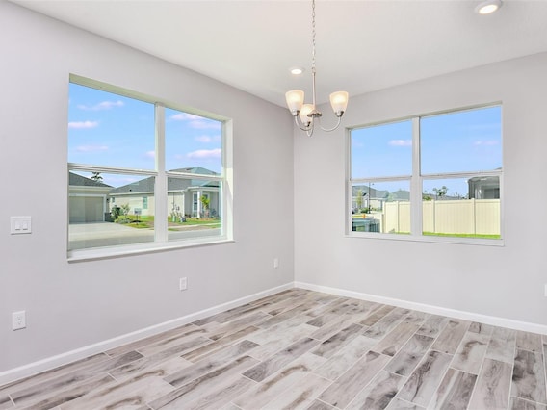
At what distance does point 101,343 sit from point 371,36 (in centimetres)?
344

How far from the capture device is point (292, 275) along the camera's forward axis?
482 cm

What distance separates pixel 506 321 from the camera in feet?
10.4

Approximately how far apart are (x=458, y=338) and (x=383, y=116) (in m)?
2.58

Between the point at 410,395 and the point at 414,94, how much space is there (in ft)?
10.3

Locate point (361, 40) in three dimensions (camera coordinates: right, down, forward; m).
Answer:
(0.77, -1.43, 2.80)

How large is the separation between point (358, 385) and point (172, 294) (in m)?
1.95

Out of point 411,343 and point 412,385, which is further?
point 411,343

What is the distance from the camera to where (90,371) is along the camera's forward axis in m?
2.40

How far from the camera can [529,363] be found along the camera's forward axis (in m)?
2.45

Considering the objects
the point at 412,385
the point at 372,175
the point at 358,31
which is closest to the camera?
the point at 412,385

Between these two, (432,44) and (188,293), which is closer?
(432,44)

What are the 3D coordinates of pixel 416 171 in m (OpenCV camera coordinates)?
(1.71, -0.40, 3.84)

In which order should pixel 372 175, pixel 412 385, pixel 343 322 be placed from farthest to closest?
pixel 372 175 → pixel 343 322 → pixel 412 385

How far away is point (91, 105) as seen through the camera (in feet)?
9.27

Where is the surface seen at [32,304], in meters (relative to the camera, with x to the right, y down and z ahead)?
(-1.76, 0.73, 2.36)

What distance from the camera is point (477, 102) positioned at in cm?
336

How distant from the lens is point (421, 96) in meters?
3.71

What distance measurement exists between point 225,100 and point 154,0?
157 cm

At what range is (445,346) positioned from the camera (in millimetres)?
2754

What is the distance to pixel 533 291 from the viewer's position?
10.1 ft

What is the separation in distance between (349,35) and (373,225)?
7.79 feet
